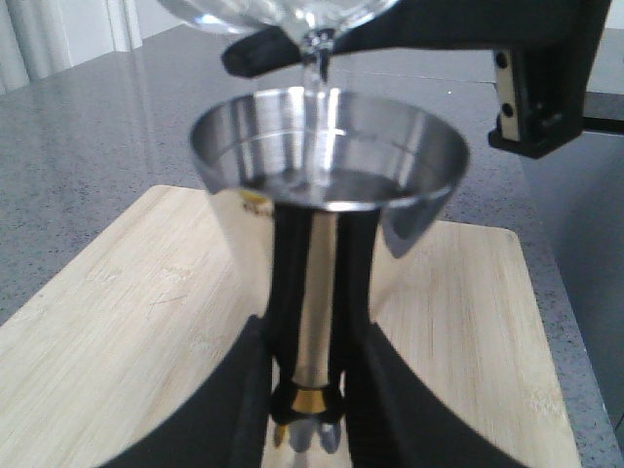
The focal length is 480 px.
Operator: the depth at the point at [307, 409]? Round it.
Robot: Roughly 11 centimeters from the viewpoint.
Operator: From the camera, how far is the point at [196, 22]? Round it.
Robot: 12 centimeters from the camera.
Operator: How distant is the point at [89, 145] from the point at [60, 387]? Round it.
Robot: That's roughly 33 centimeters.
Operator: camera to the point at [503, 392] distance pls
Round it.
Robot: Around 23 centimeters.
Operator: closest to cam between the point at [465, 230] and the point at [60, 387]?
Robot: The point at [60, 387] is closest.
